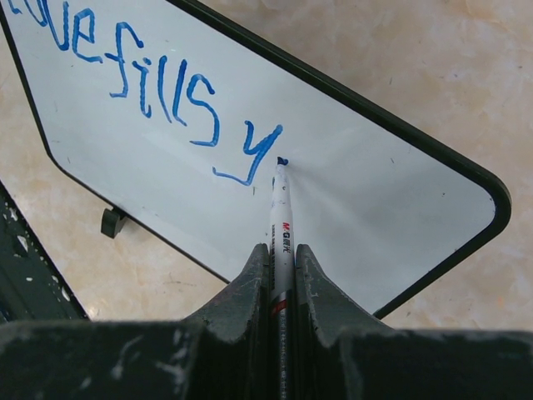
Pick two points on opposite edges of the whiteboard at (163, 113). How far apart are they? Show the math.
True size ≈ 29.9 cm
Opposite edges: (1, 19), (441, 274)
Size in pixels = sqrt((441 - 1)^2 + (274 - 19)^2) = 509 px
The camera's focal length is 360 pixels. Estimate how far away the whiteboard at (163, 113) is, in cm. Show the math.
Depth = focal length * true size / size in pixels = 360 * 29.9 / 509 = 21.1 cm
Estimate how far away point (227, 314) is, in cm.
7.7
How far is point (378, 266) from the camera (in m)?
0.200
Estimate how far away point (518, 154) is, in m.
0.313
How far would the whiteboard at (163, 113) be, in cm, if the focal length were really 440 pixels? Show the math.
Depth = focal length * true size / size in pixels = 440 * 29.9 / 509 = 25.8 cm
